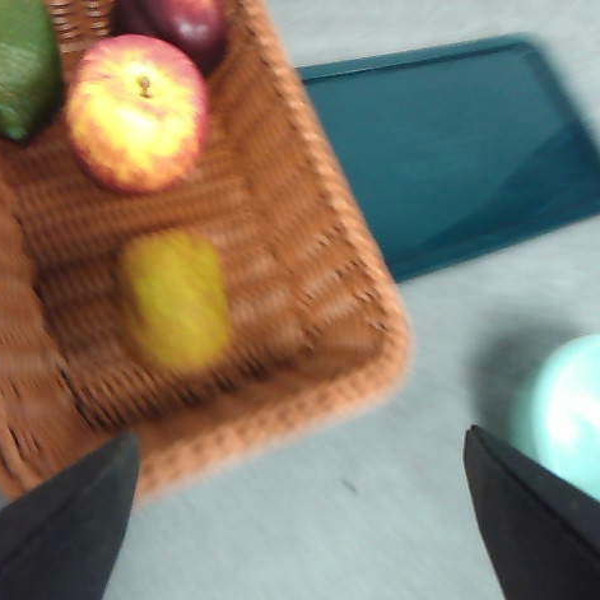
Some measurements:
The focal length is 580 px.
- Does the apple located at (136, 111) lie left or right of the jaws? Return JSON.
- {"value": "left"}
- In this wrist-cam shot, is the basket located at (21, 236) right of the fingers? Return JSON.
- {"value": false}
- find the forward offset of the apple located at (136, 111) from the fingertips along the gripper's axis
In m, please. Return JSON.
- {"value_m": 0.184}
